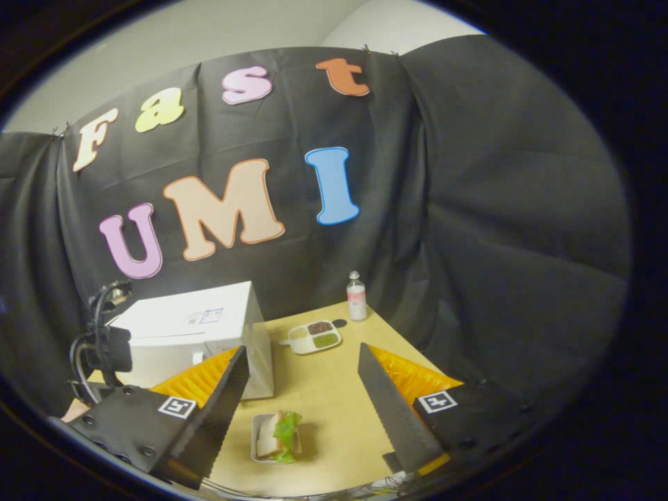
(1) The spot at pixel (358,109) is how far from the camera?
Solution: 70.3 centimetres
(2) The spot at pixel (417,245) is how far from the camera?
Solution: 91.9 centimetres
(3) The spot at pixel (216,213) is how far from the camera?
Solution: 62.8 centimetres
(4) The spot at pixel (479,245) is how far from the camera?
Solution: 69.3 centimetres
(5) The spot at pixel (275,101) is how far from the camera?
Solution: 60.9 centimetres
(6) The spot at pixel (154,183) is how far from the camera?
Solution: 53.3 centimetres
